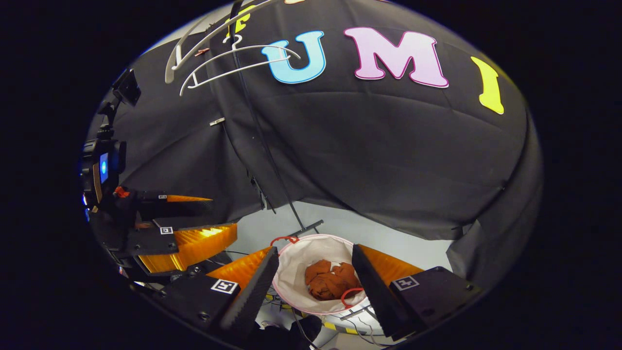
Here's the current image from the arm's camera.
<question>How far back from the lens is the point at (401, 170)?
Options: 43.7 centimetres | 64.2 centimetres | 138.7 centimetres | 94.4 centimetres</question>
<answer>64.2 centimetres</answer>
<question>So how far away from us is the point at (415, 171) in this picture?
Options: 60.5 centimetres | 33.2 centimetres</question>
<answer>60.5 centimetres</answer>
<question>How far from the camera would you say the point at (325, 277) is?
Options: 104.4 centimetres | 307.6 centimetres | 179.2 centimetres | 60.8 centimetres</question>
<answer>60.8 centimetres</answer>
<question>How far is the point at (313, 250) from where the picture was taken?
Options: 25.2 centimetres | 39.5 centimetres | 97.1 centimetres | 61.9 centimetres</question>
<answer>61.9 centimetres</answer>
